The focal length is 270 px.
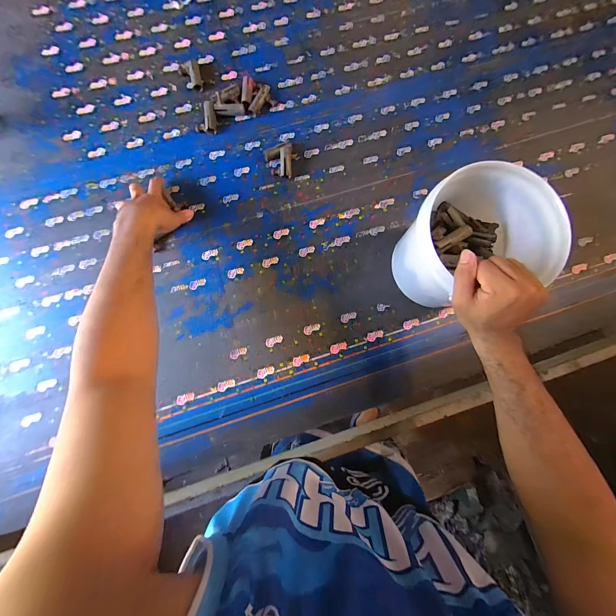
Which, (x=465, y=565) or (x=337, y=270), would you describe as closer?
(x=465, y=565)

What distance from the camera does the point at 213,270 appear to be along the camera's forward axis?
0.532 meters

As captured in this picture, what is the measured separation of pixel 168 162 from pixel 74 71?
11.97 inches

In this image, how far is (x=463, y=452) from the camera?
146.9 cm

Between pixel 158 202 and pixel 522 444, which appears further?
pixel 158 202

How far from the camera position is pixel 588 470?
30.5cm

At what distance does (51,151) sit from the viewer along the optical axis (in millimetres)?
551

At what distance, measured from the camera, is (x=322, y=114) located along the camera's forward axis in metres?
0.589

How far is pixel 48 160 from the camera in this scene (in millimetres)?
545

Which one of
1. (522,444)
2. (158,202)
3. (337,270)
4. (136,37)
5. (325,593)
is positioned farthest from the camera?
(136,37)

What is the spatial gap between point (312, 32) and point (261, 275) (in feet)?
1.917

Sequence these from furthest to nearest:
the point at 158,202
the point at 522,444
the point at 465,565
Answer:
the point at 158,202, the point at 522,444, the point at 465,565

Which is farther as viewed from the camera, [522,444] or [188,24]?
[188,24]

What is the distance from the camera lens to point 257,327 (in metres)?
0.518

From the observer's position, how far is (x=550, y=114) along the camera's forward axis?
621 mm

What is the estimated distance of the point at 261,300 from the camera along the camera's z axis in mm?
525

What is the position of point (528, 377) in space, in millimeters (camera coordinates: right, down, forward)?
(283, 89, 346)

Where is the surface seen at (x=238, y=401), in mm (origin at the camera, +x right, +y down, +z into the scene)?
(-131, 175, 503)

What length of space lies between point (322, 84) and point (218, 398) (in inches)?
27.71

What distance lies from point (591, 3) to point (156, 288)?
4.126 feet

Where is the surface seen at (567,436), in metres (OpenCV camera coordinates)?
(0.310, 0.154, 0.321)

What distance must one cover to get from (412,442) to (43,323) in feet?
5.751

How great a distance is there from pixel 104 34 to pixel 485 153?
0.884m
